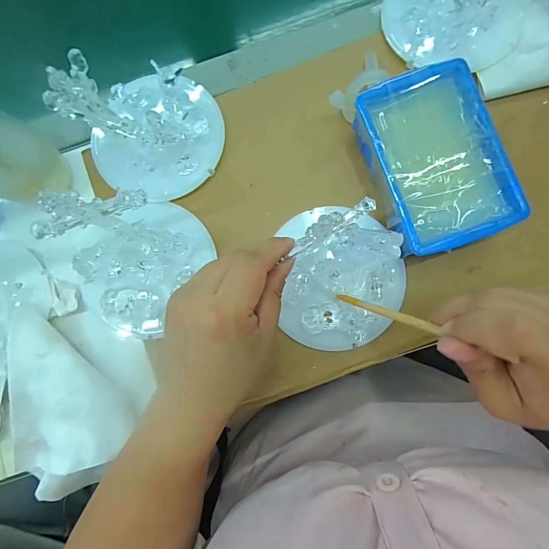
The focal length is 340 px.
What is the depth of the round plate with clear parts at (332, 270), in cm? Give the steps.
Endpoints: (338, 206), (338, 351)
Real span ≈ 13.2 cm
Span in the image = 351 − 206 = 145 px
Distance = focal length × real span / span in the image = 340 × 13.2 / 145 = 31.0 cm
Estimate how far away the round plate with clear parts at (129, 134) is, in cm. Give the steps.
Endpoints: (47, 106), (219, 106)
Real span ≈ 14.9 cm
Span in the image = 219 − 47 = 172 px
Distance = focal length × real span / span in the image = 340 × 14.9 / 172 = 29.5 cm
